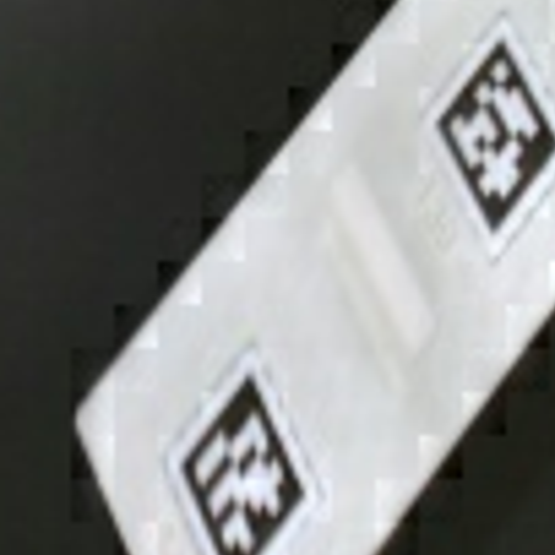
- pixel column 269, row 481 distance from lens: 188 millimeters
- pixel column 454, row 182 distance from lens: 203 millimeters
- pixel column 209, row 106 distance from lens: 218 millimeters
- pixel column 389, row 492 distance from lens: 189 millimeters
- pixel column 465, row 133 distance from lens: 205 millimeters
- pixel column 340, row 95 distance from lens: 206 millimeters
- viewer distance to pixel column 307, row 57: 221 millimeters
